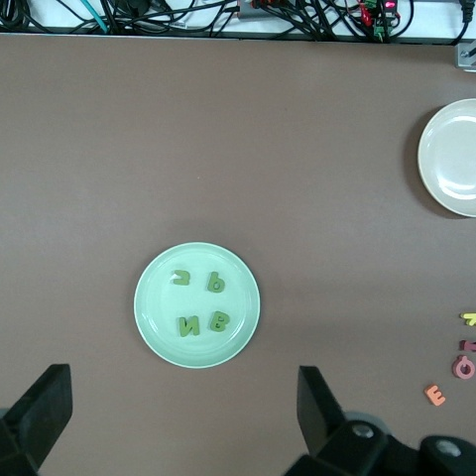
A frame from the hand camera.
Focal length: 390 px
Operator: The gripper's maximum opening is 9 cm. Is the light green plate seen at (197, 297) too wide to go between the fingers?
Robot: Yep
Operator: How do I get the light green plate seen at (197, 297) to the location of the green letter seen at (186, 324)? Answer in camera directions: left/right, up/down, forward/back. Give it in cm. Positive means right and up and forward.
Robot: (-1.8, -4.3, -0.6)
